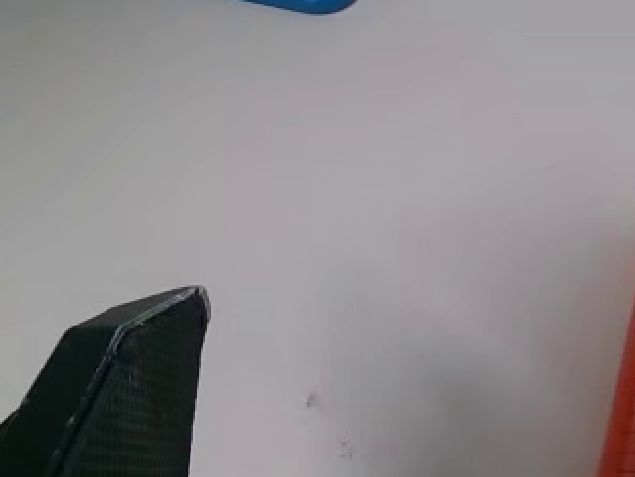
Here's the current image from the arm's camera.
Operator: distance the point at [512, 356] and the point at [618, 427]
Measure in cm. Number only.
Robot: 4.0
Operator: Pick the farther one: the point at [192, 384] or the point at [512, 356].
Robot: point at [512, 356]
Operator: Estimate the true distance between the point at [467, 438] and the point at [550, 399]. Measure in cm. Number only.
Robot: 2.4
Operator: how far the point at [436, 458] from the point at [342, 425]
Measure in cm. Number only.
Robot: 2.5
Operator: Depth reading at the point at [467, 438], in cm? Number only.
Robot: 18.4
